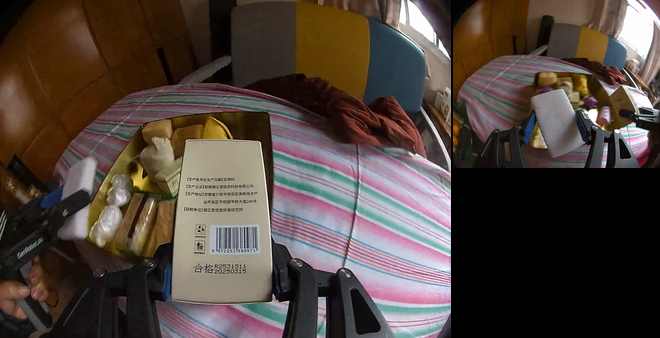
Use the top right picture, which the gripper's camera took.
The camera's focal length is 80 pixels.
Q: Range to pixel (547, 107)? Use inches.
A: That's 4.3 inches.
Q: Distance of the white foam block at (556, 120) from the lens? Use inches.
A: 4.0 inches from the camera.
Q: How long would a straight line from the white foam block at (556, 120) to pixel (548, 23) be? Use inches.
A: approx 47.3 inches
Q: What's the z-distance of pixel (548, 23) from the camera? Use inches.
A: Maybe 31.6 inches.
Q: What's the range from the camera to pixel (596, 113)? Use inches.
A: Looks like 10.2 inches.
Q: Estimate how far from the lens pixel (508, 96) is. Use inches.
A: Roughly 10.6 inches.
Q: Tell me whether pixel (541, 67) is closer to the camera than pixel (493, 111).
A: No
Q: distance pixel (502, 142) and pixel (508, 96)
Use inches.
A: They're about 9.8 inches apart.
